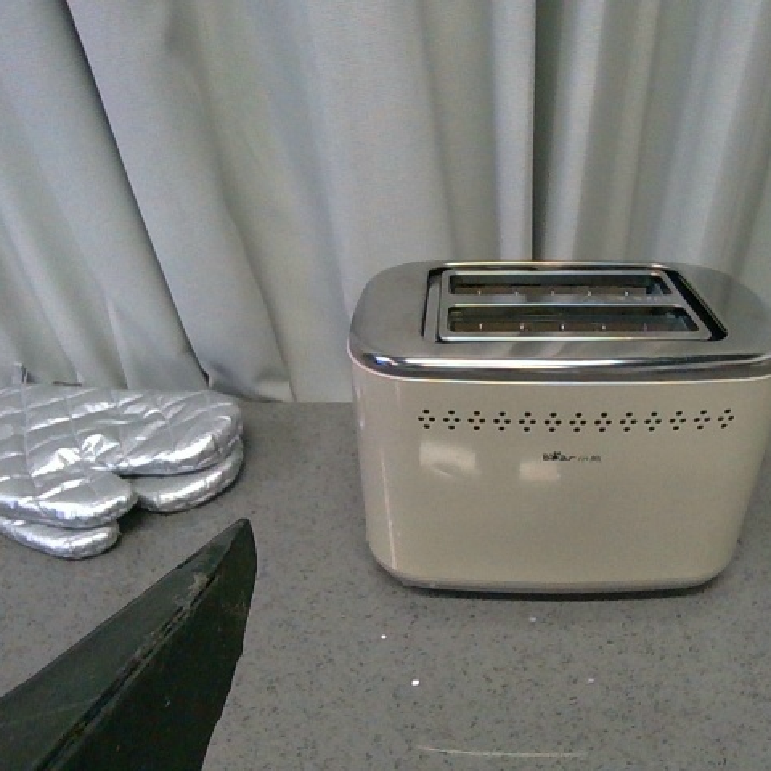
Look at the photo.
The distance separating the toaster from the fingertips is 237 mm.
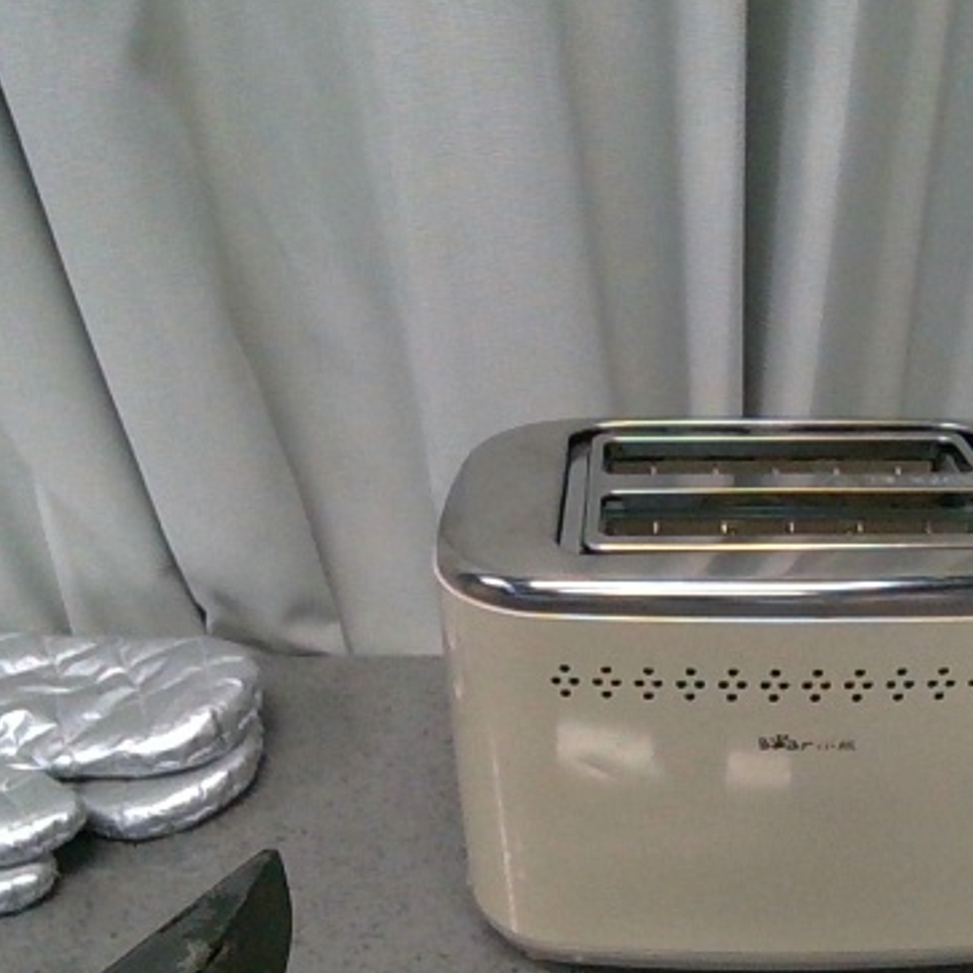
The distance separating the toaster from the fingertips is 239 mm.
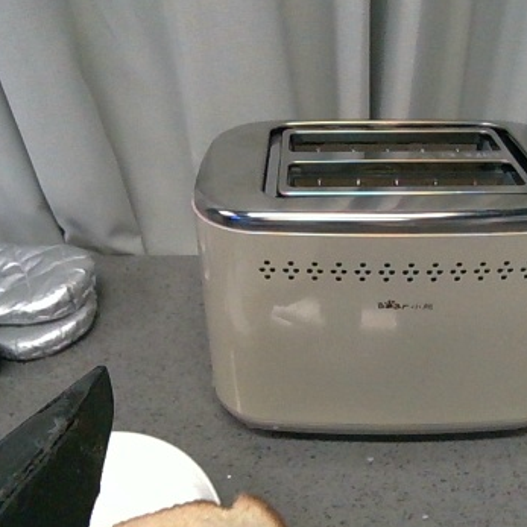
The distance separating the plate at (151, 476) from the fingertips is 318 mm.
